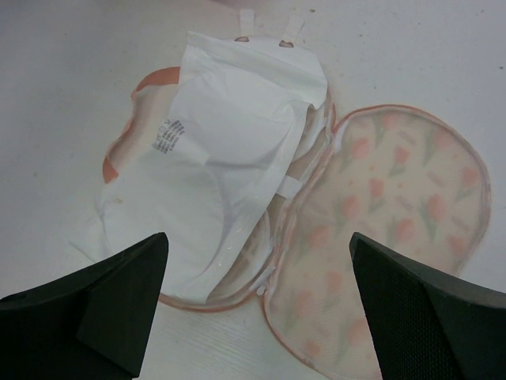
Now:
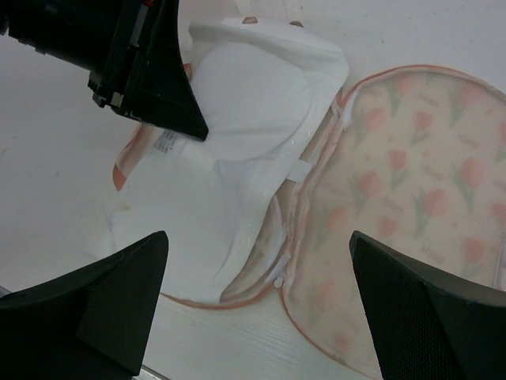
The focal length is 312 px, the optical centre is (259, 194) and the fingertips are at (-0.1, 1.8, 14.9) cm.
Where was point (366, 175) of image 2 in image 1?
[348, 198]
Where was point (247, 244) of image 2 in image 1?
[234, 248]
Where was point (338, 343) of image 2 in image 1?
[309, 349]
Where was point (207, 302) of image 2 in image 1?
[191, 303]
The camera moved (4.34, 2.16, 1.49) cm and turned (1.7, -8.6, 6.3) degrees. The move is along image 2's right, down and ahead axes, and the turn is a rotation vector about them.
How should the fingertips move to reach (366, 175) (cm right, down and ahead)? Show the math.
Same point in image 1: (348, 198)
Lens distortion: small
Corrected for the turn = (348, 198) rotated by (-1.7, 8.6, -6.3) degrees = (402, 195)
Disparity in x = 402 − 366 = 36 px
Pixels from centre = 402 − 259 = 143 px
Depth = (focal length × move right − pixels from centre × move ahead) ÷ disparity = (312 × 4.34 − 143 × 1.49) ÷ 36 = (1354.08 − 213.07) ÷ 36 = 1141.01 ÷ 36 = 31.7 cm
Right of the camera = (x − centre x) × depth ÷ focal length = (366 − 259) × 31.7 ÷ 312 = 10.9 cm
Down from the camera = (y − centre y) × depth ÷ focal length = (175 − 194) × 31.7 ÷ 312 = -1.9 cm
Offset = (right, down, depth) − fingertips = (10.9, -1.9, 31.7) − (-0.1, 1.8, 14.9) = (11.0, -3.7, 16.8) cm
Between the fingers? no
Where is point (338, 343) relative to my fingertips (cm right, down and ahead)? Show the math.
Same point in image 1: (309, 349)
Lens distortion: small
Corrected for the turn = (309, 349) rotated by (-1.7, 8.6, -6.3) degrees = (378, 358)
Disparity in x = 378 − 338 = 40 px
Pixels from centre = 378 − 259 = 119 px
Depth = (focal length × move right − pixels from centre × move ahead) ÷ disparity = (312 × 4.34 − 119 × 1.49) ÷ 40 = (1354.08 − 177.31) ÷ 40 = 1176.77 ÷ 40 = 29.4 cm
Right of the camera ≈ 7.6 cm
Down from the camera ≈ 14.2 cm
Offset = (right, down, depth) − fingertips = (7.6, 14.2, 29.4) − (-0.1, 1.8, 14.9) = (7.7, 12.4, 14.5) cm
Between the fingers? no
